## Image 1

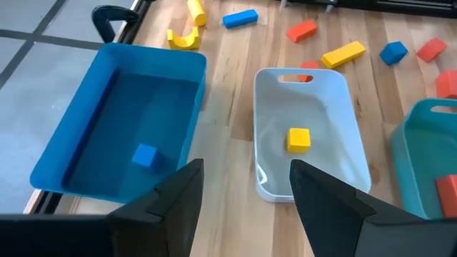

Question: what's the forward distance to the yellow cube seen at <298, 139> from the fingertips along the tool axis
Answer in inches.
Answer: about 9.2 inches

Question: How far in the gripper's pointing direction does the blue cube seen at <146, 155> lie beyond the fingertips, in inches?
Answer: about 8.3 inches

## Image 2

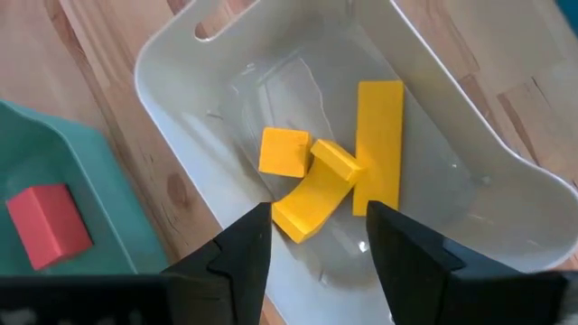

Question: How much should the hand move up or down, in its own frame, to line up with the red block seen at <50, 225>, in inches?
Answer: 2.8 inches down

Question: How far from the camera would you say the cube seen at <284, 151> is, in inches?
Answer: about 7.6 inches

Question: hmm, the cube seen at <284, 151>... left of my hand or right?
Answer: left

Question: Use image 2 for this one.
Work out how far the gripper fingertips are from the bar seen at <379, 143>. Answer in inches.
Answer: about 3.9 inches

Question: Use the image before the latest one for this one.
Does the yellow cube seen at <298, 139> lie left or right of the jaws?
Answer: right

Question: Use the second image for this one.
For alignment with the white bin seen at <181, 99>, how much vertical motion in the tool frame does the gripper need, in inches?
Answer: 1.1 inches up

